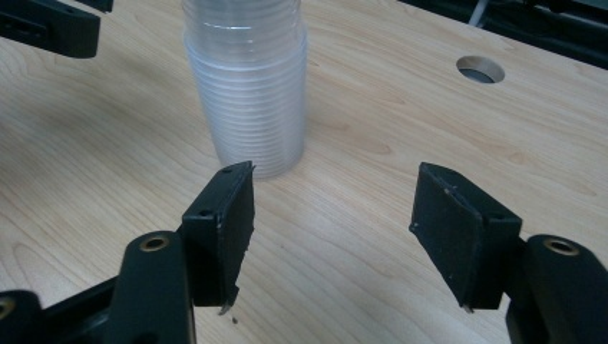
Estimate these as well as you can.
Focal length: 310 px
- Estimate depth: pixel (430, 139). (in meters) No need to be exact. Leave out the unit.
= 0.27
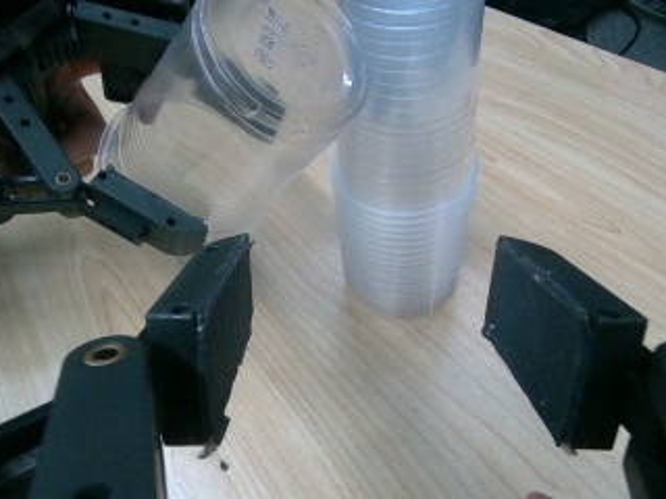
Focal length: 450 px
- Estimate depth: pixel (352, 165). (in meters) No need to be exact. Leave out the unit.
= 0.20
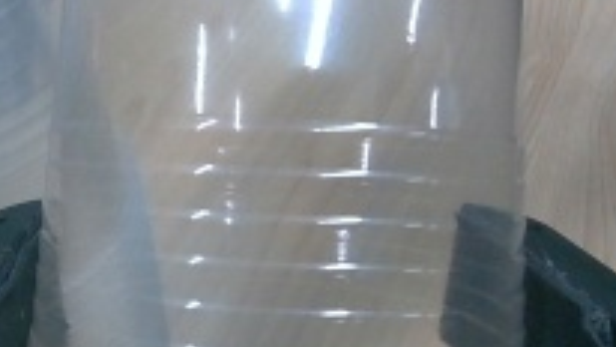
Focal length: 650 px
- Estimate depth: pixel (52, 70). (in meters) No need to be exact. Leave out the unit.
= 0.12
